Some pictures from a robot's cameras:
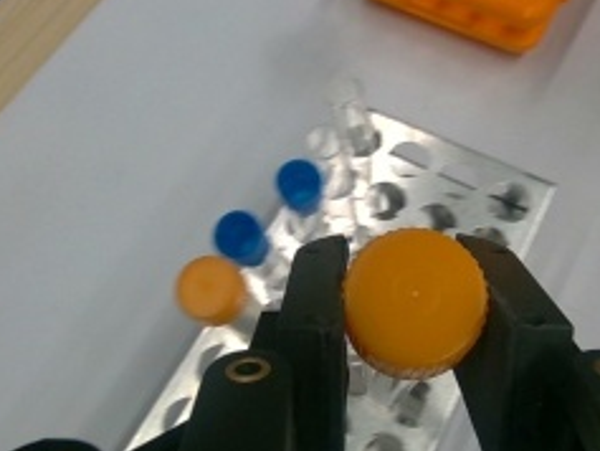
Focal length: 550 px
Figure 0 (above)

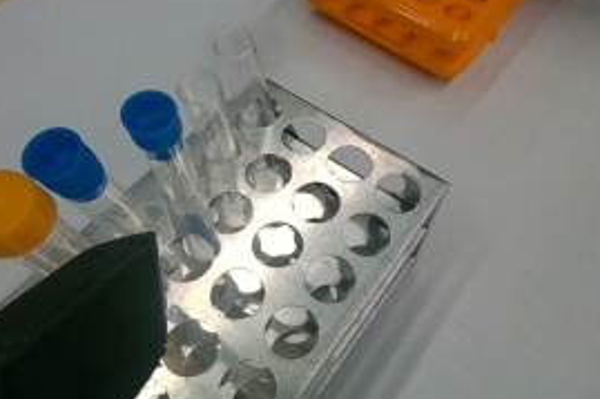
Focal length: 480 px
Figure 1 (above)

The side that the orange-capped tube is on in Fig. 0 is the right.
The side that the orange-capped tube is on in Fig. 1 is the left.
